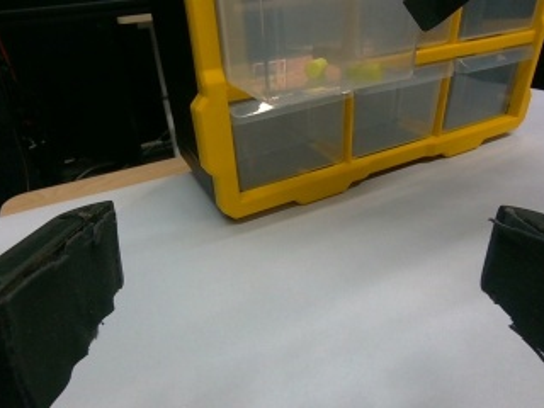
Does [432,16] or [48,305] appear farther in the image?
[432,16]

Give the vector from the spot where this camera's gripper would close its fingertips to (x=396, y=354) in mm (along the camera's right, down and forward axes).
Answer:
(63, 78, 96)

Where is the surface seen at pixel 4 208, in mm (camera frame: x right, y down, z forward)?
(-308, 5, 417)

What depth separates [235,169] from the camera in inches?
11.88

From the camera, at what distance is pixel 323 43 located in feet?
0.76

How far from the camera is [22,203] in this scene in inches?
16.84

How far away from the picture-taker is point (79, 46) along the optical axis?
1476 millimetres

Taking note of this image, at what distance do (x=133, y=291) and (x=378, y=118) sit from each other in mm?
272

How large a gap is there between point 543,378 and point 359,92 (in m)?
0.24

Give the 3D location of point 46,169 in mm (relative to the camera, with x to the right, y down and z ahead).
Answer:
(-968, -150, 1565)

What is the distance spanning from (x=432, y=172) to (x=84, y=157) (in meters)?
1.73

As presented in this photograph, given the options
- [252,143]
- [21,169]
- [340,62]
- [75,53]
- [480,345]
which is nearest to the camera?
[480,345]

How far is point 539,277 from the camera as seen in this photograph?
0.07m

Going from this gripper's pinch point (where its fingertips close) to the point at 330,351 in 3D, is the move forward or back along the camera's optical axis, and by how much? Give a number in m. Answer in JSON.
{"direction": "forward", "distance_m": 0.101}

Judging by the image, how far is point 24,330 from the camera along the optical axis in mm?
60

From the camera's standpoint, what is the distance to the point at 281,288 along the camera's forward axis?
26.1 centimetres

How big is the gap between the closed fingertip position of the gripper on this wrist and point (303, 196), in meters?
0.24

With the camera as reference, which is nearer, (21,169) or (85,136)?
(21,169)

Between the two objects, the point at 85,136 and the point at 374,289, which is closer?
the point at 374,289

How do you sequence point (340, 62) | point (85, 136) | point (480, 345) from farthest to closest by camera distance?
point (85, 136)
point (340, 62)
point (480, 345)

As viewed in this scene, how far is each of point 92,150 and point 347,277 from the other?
5.679 ft

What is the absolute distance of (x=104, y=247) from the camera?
0.275 feet

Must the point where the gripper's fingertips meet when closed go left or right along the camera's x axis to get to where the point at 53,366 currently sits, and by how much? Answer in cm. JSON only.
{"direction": "left", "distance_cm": 4.9}

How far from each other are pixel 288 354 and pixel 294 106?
0.19m

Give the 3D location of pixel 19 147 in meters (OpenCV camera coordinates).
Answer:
(-0.837, -0.189, 1.204)

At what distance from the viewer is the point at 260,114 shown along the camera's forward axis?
28.8 centimetres

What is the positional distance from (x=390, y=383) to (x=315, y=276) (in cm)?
9.1
